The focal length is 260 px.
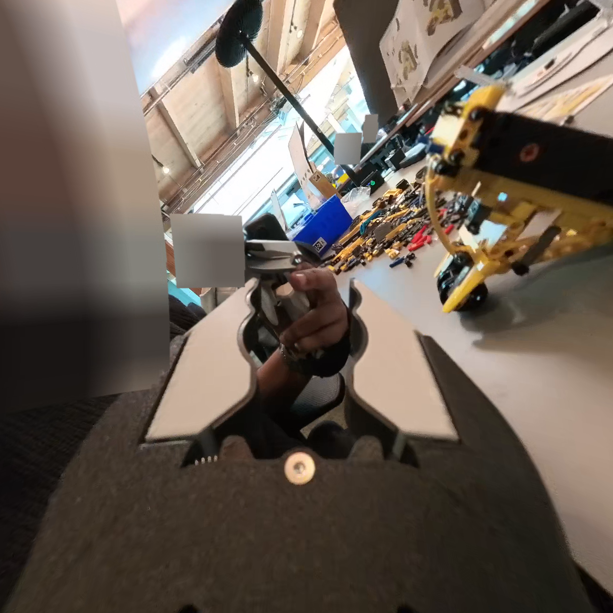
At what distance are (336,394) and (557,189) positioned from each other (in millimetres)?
328

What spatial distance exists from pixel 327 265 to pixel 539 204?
0.530 m

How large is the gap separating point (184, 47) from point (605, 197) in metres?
3.216

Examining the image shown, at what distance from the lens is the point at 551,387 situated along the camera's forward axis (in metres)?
0.122

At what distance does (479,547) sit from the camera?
0.042 m

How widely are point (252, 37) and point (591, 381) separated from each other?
2.426 m

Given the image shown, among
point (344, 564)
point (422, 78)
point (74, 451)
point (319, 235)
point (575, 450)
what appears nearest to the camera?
point (344, 564)

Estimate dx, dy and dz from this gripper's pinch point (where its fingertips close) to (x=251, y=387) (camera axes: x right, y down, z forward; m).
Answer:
(-0.016, 0.038, -0.079)

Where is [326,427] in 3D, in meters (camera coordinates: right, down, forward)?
(0.030, 0.179, 0.381)

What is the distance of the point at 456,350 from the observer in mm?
178

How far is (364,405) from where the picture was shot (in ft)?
0.228

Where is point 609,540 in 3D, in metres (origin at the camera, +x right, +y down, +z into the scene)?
(0.096, 0.074, 0.082)

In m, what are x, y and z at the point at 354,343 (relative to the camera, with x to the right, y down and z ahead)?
(0.021, 0.016, 0.111)

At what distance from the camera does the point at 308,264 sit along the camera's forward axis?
0.252 meters

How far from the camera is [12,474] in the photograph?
151 millimetres

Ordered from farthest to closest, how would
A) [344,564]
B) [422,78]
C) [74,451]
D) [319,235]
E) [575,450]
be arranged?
[319,235] > [422,78] > [74,451] > [575,450] > [344,564]

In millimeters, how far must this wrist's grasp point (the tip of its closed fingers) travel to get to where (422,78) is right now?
540

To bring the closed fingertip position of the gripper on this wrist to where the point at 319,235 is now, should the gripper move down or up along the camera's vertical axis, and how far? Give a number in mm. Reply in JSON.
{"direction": "up", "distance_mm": 205}

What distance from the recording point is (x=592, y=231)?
0.149 metres

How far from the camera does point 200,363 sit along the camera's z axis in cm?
8.2

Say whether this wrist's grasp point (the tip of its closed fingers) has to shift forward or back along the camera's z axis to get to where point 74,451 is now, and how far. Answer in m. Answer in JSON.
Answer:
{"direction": "forward", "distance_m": 0.029}

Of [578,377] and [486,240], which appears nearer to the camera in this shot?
[578,377]

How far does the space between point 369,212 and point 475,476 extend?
703 mm

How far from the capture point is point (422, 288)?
262 millimetres

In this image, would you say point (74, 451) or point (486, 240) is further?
point (74, 451)

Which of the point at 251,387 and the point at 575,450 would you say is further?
the point at 575,450

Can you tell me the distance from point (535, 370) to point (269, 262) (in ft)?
0.561
